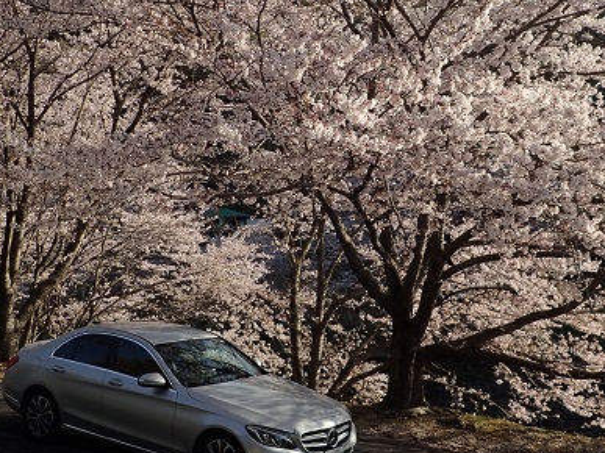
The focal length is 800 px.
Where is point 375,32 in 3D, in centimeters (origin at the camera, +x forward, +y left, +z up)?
(1046, -97, 257)

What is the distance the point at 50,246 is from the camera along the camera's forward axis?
18.1 meters

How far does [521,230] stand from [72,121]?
11.3 m

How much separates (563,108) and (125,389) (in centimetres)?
558

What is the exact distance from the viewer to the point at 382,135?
27.8 ft

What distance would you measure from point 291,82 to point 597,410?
9143mm

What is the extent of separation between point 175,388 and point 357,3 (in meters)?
6.31

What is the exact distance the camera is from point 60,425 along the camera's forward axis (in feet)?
28.5

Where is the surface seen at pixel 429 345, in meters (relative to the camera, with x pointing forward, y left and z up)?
(12.71, -1.99, -1.87)

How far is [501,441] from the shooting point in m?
10.3

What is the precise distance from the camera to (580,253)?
32.2ft

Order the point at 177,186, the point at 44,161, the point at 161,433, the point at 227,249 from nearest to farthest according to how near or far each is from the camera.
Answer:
the point at 161,433 < the point at 44,161 < the point at 177,186 < the point at 227,249

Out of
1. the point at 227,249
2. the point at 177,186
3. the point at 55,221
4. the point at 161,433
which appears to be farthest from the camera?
the point at 227,249

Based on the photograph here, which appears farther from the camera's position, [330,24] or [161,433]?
[330,24]

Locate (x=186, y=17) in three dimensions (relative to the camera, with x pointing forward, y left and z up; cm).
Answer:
(1143, 168, 303)

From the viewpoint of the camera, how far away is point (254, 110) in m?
9.52

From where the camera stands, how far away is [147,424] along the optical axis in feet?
26.2

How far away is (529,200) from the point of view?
8625mm

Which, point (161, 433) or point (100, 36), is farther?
point (100, 36)

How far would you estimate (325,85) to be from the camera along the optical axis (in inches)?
336

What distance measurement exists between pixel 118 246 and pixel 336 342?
863 centimetres

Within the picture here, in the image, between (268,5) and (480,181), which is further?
(268,5)

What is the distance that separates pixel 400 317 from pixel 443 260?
1.12 metres
